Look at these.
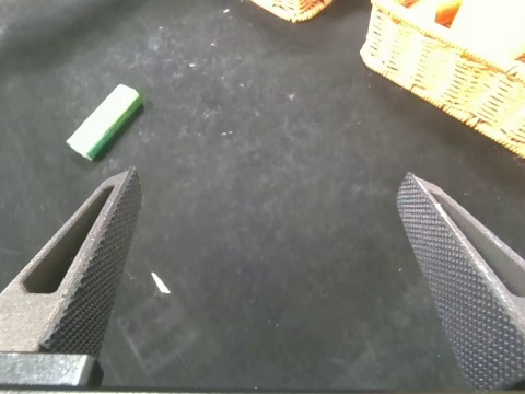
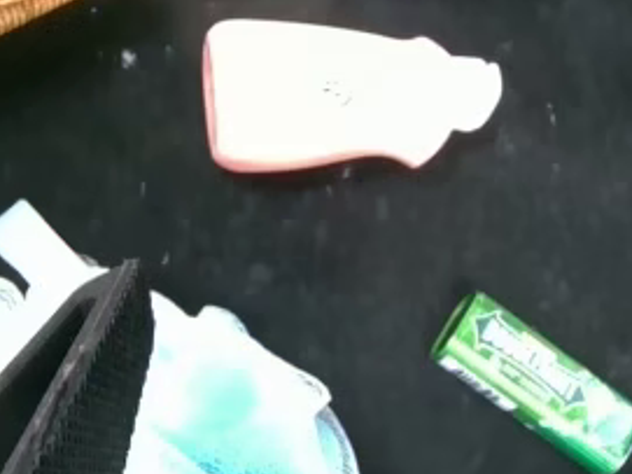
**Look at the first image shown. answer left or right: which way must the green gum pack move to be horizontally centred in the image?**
right

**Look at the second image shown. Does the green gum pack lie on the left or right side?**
right

